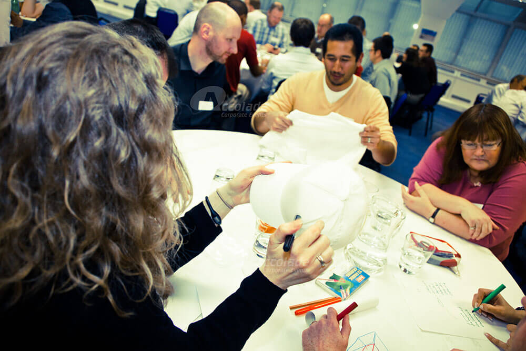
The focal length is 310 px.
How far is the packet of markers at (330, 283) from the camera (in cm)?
100.7
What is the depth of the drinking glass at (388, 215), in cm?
130.0
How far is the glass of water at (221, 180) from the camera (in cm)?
141.0
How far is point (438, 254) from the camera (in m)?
1.243
